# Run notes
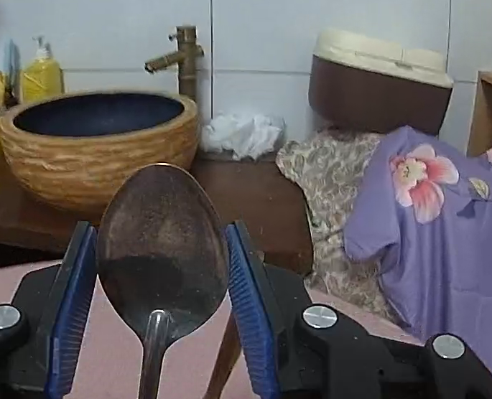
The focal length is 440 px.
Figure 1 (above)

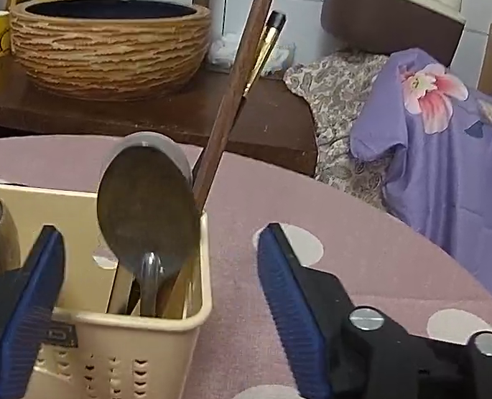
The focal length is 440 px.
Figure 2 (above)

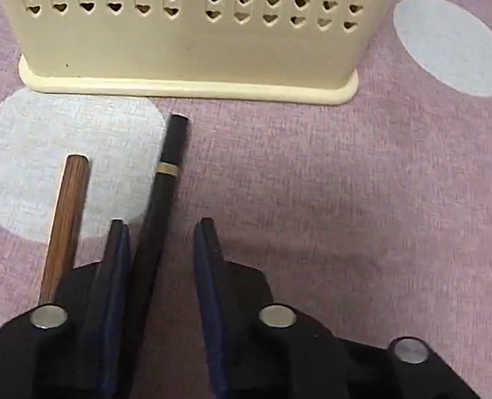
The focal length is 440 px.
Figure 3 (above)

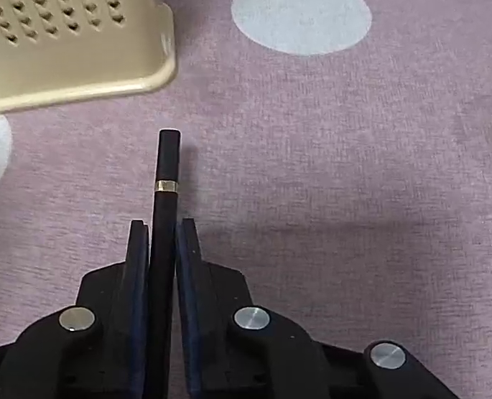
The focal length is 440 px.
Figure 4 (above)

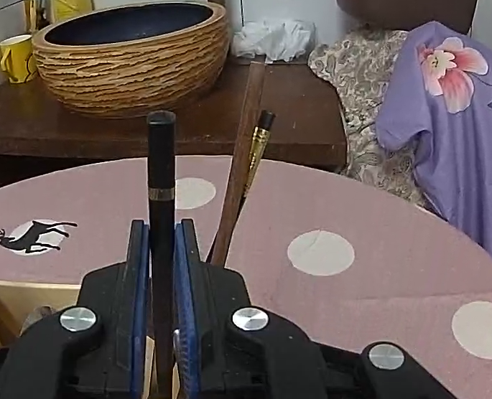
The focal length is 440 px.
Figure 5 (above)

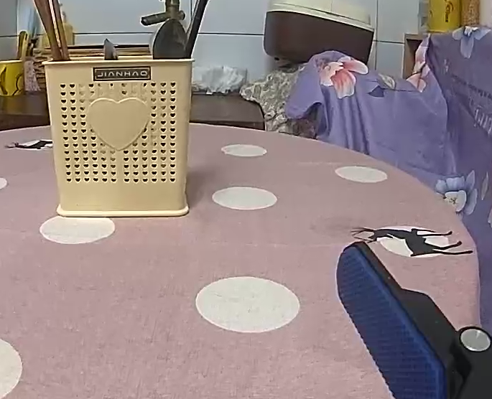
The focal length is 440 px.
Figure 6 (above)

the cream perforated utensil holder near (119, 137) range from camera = 15.7 inches
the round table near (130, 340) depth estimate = 10.2 inches
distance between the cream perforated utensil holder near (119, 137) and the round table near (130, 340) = 8.3 inches
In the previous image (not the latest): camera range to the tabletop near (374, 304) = 15.6 inches
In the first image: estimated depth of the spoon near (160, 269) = 4.3 inches
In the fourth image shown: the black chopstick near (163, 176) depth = 5.5 inches
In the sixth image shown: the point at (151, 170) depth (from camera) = 16.6 inches
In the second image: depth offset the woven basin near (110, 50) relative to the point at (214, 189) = 4.7 inches
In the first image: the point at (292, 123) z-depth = 42.3 inches
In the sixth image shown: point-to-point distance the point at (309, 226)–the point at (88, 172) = 8.8 inches
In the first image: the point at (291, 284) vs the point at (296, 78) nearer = The point at (291, 284)
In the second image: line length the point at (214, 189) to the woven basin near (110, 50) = 11.8 inches
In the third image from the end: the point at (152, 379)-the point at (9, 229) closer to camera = The point at (152, 379)
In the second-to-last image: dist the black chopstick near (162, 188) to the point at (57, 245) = 16.1 inches
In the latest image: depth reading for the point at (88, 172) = 16.1 inches
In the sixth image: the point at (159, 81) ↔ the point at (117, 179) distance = 4.1 inches
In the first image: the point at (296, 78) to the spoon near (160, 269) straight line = 38.4 inches
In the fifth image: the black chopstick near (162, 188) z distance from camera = 4.7 inches
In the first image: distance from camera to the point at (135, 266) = 4.3 inches
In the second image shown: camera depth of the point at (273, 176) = 21.7 inches
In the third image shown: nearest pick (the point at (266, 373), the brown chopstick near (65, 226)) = The point at (266, 373)
